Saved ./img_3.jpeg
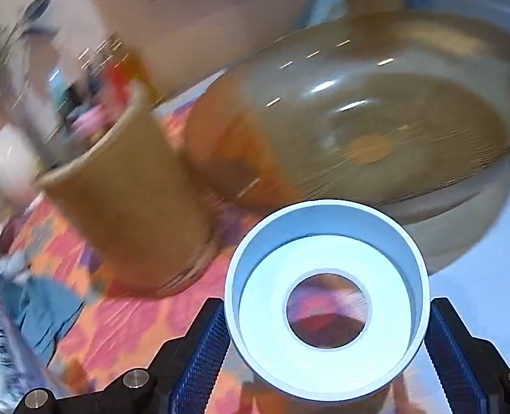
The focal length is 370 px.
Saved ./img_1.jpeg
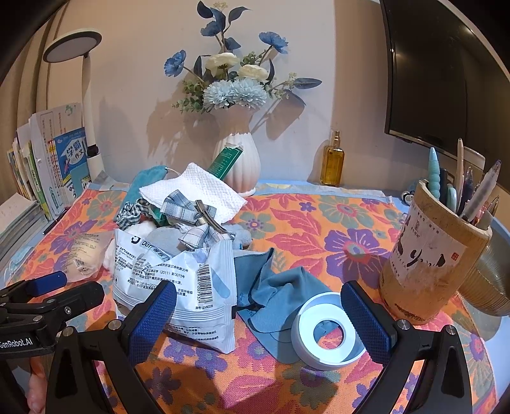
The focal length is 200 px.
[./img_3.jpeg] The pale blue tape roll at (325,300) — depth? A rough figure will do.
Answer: 8 inches
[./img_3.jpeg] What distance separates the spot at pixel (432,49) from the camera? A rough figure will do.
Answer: 12 inches
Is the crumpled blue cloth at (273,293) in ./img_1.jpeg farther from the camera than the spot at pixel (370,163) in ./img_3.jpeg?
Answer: no
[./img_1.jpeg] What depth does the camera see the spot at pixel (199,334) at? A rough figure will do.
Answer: 5 inches
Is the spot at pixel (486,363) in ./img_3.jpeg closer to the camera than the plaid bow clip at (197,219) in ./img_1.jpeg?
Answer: yes
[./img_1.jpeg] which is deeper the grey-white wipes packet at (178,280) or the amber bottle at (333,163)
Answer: the amber bottle
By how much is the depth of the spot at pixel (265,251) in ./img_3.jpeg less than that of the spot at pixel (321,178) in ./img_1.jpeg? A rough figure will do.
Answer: 13 inches
